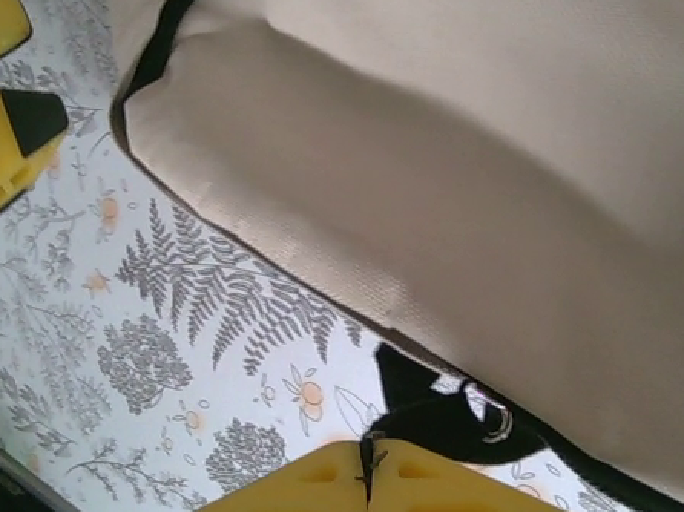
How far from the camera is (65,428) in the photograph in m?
0.376

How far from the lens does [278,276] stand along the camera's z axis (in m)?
0.267

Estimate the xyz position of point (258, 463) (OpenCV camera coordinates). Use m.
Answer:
(-0.040, 0.098, 0.287)

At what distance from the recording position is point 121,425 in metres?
0.343

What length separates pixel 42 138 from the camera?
22.5 centimetres

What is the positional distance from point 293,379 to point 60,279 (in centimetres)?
17.7

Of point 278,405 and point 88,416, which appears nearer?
point 278,405

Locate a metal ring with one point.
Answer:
(506, 423)

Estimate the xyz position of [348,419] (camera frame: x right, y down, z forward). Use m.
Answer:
(0.003, 0.069, 0.254)

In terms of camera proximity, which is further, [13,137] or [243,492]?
[13,137]

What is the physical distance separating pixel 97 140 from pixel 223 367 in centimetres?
14.3

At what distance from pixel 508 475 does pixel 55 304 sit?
282mm

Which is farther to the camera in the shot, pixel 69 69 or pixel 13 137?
pixel 69 69

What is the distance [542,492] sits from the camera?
0.691ft

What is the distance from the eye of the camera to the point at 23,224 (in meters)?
0.376

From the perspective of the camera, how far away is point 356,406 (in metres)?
0.251

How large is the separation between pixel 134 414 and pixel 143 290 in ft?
0.238

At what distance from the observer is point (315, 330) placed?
0.849 ft
